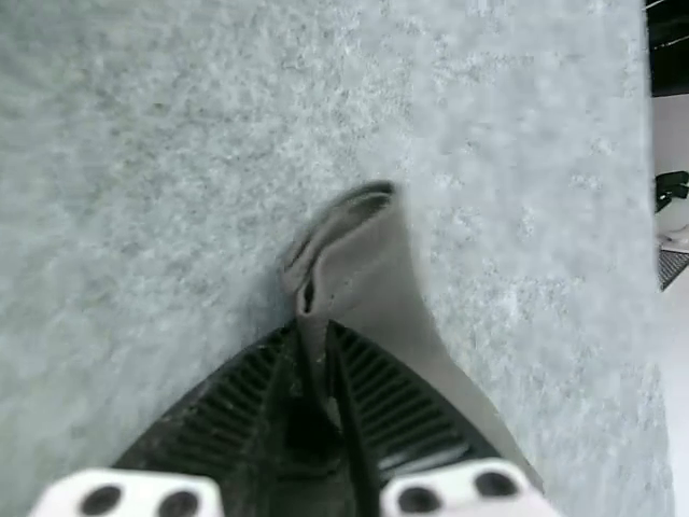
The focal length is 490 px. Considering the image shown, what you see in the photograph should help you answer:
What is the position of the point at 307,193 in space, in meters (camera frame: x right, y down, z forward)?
(-0.009, -0.017, 0.143)

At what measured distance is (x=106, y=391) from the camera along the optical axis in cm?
12.3

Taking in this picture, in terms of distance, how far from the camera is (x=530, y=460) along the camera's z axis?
0.22 metres

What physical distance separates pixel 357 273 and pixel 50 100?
86 mm

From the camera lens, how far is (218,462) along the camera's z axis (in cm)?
8.3

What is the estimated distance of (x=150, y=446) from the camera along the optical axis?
0.278 ft

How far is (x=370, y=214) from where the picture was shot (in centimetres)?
14.5

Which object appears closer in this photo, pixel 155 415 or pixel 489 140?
pixel 155 415

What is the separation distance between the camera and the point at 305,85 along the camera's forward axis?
13.8 centimetres

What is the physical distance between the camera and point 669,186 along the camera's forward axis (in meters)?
0.93

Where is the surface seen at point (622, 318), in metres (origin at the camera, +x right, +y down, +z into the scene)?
(0.135, 0.032, 0.234)

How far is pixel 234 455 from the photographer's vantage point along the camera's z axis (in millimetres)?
85

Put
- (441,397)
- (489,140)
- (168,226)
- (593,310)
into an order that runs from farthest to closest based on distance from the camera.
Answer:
(593,310) > (489,140) > (168,226) > (441,397)

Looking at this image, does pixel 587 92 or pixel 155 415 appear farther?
pixel 587 92

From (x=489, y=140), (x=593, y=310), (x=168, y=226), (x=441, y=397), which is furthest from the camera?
(x=593, y=310)

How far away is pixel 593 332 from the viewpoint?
224 mm

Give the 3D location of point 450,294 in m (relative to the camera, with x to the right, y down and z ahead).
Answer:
(0.040, 0.016, 0.177)

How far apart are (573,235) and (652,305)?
7.7cm

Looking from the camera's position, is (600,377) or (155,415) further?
(600,377)

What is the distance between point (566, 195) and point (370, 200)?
0.330ft

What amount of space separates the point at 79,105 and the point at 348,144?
7.2 centimetres

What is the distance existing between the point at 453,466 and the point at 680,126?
1115 mm
